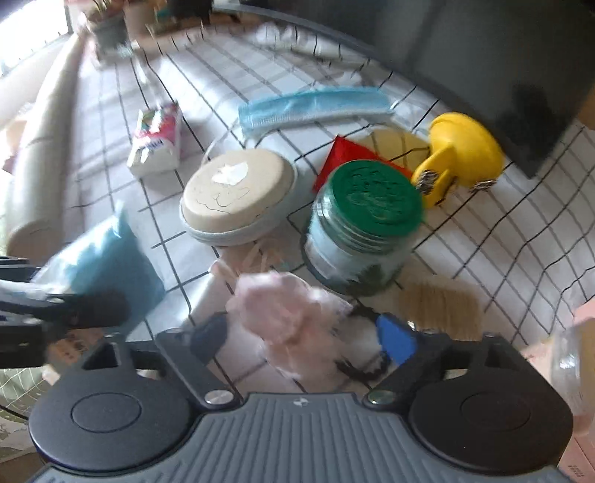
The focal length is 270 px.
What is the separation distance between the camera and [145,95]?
341 millimetres

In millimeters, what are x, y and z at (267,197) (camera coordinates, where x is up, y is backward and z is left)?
(37, -190, 25)

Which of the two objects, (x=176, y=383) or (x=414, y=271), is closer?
(x=176, y=383)

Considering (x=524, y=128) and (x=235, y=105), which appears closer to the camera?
(x=524, y=128)

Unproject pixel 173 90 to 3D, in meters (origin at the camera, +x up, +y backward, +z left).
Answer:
(0.245, -0.339, 0.200)

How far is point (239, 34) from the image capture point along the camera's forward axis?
1.673 ft

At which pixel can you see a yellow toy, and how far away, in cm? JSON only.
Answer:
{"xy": [461, 156], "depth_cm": 21.9}

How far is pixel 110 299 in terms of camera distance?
0.13m

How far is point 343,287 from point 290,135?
15.9 centimetres

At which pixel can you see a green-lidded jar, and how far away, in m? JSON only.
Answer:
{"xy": [360, 226], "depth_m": 0.150}

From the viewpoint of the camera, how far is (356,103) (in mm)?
266

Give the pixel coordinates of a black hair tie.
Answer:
(357, 368)

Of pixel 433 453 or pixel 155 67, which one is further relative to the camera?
pixel 155 67

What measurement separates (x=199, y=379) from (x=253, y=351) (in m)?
0.13

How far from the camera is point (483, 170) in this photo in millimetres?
216

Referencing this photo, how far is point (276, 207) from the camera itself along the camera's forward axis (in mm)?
194

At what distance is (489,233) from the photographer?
260 millimetres

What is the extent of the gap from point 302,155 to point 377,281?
133 millimetres

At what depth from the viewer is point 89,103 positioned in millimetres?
334

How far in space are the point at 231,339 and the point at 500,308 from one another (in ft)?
0.80
